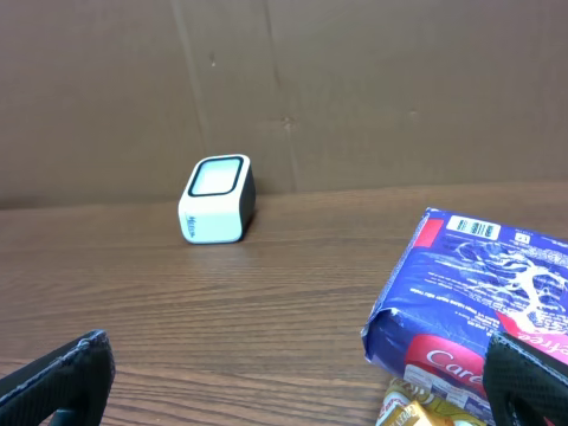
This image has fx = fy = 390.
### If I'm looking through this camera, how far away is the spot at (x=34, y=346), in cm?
Maybe 40.6 cm.

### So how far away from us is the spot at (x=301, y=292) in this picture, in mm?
Looks like 415 mm.

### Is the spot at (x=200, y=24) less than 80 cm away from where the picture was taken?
yep

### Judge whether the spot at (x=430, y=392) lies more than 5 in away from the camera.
yep

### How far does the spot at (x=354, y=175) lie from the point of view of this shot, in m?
About 0.636 m.

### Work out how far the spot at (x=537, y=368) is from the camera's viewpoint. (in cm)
The spot at (x=537, y=368) sits about 7.3 cm away.

